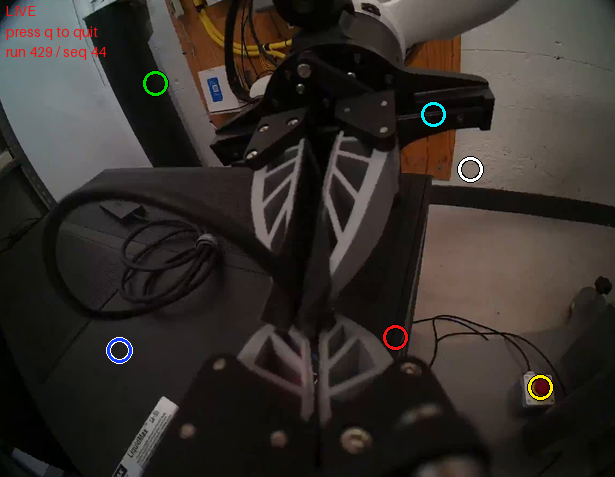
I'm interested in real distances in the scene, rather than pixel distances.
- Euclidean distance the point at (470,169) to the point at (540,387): 86.2 centimeters
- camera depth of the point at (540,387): 49.9 centimeters
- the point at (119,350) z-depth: 16.8 centimeters
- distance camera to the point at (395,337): 14.0 centimeters
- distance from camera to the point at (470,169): 104.5 centimeters
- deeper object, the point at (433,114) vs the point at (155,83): The point at (155,83)
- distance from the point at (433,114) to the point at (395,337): 12.1 centimeters
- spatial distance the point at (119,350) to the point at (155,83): 163.5 centimeters
